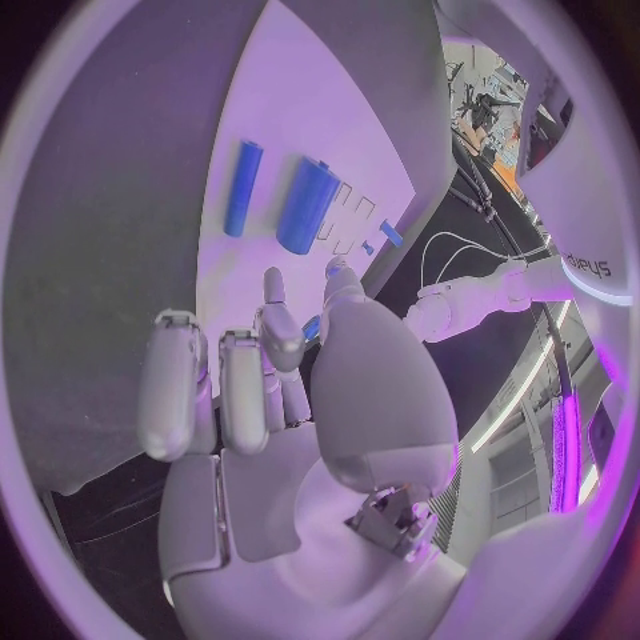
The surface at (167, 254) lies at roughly 3.8 in from the camera.
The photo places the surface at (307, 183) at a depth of 4.6 in.
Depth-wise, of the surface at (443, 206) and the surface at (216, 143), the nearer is the surface at (216, 143).
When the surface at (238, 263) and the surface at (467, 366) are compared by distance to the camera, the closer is the surface at (238, 263).
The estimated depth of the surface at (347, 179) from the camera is 6.4 in.
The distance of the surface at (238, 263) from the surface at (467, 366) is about 44.9 in.
